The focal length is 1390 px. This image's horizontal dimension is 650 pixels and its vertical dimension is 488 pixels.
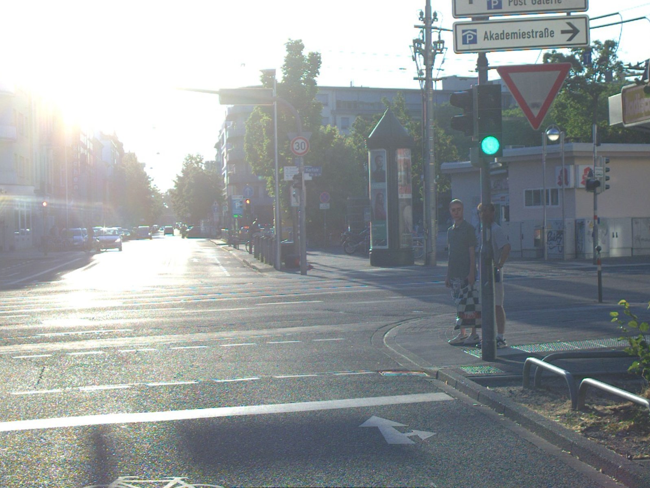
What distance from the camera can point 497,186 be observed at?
197ft

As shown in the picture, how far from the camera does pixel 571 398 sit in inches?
482

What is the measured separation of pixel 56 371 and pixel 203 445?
5680 millimetres

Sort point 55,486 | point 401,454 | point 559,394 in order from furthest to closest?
point 559,394, point 401,454, point 55,486

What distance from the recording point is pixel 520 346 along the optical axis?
16.9 m

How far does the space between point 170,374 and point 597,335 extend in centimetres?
609

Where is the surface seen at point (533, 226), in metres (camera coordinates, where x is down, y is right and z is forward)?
(-0.65, 7.67, 51.18)

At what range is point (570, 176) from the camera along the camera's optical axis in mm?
49679

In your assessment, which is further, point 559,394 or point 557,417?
point 559,394

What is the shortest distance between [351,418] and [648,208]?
134 ft

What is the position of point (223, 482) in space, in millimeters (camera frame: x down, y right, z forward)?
(1446, -620, 8524)

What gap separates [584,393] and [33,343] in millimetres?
9703

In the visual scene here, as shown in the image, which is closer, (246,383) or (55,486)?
(55,486)

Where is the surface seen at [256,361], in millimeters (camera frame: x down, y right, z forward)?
(1353, -789, 16154)

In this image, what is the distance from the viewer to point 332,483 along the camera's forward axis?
8.46 metres

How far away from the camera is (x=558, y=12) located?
15.5 meters

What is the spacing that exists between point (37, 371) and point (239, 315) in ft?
28.3

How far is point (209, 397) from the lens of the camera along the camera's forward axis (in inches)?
503

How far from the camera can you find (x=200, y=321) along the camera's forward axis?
73.6ft

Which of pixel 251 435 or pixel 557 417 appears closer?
pixel 251 435

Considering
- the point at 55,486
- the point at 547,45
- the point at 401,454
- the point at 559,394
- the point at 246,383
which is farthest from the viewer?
the point at 547,45

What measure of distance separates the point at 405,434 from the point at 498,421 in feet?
3.63

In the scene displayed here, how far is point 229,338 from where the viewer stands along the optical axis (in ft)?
62.4
